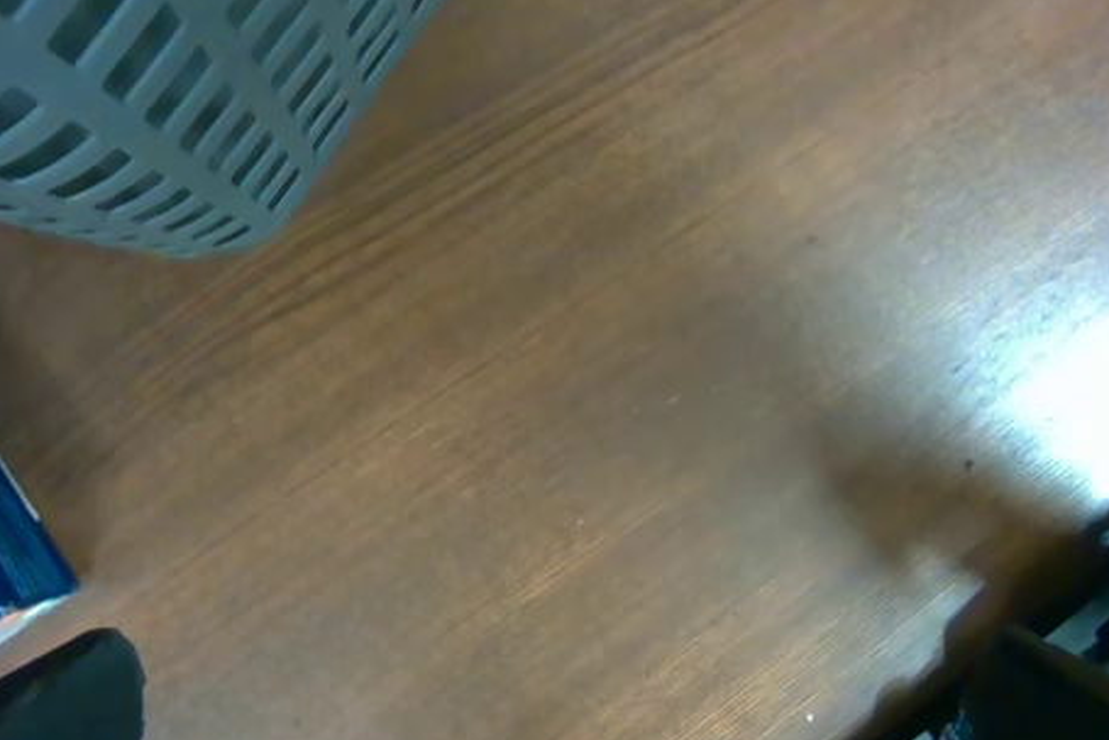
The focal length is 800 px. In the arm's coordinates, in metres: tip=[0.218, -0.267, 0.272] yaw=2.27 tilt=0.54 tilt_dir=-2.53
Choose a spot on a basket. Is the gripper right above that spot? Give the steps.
Basket: pixel (108, 98)
Spot straight below the gripper: (551, 512)
Error right in the picture ≈ -0.108 m
Error up in the picture ≈ 0.109 m
Picture right, in the arm's axes = (cos(yaw), sin(yaw)) = (cos(2.27), sin(2.27)) = (-0.644, 0.765)
Picture up, in the arm's axes = (-sin(yaw), cos(yaw)) = (-0.765, -0.644)
Move = error right × picture right + error up × picture up = -0.108 × (-0.644, 0.765) + 0.109 × (-0.765, -0.644) = (-0.014, -0.153) m
Goal = tip + move = (0.218, -0.267) + (-0.014, -0.153) = (0.204, -0.420) m
Distance to move = √((-0.014)² + (-0.153)²) = 0.154 m
Lined up (within 0.02 m)? 0.154 ≥ 0.02, so no
